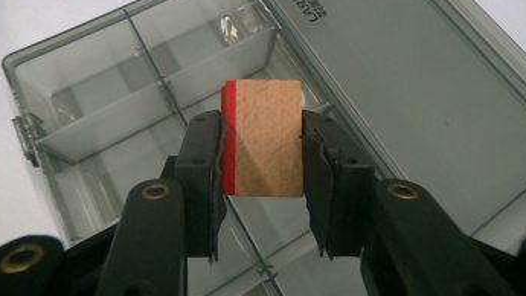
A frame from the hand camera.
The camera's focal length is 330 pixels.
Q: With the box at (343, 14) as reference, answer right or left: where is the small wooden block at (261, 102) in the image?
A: Left.
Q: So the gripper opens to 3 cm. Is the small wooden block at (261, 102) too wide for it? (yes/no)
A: No.
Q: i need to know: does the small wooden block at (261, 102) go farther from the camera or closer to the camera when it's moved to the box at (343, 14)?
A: Farther.
